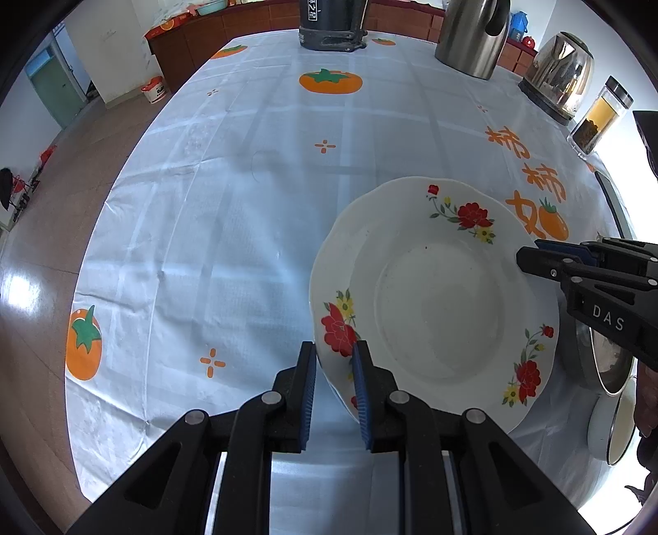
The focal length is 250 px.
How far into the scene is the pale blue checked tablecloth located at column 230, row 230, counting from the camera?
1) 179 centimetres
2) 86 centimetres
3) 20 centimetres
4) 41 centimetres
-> 3)
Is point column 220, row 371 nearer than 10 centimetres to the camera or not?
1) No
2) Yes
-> 1)
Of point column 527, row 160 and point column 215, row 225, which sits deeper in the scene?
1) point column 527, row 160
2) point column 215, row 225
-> 1)
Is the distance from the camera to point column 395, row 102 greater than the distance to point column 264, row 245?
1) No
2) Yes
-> 2)
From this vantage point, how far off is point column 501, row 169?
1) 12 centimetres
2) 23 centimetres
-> 2)
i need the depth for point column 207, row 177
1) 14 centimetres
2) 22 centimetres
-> 2)
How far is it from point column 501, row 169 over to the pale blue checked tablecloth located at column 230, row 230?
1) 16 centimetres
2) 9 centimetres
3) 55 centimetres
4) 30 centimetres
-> 4)
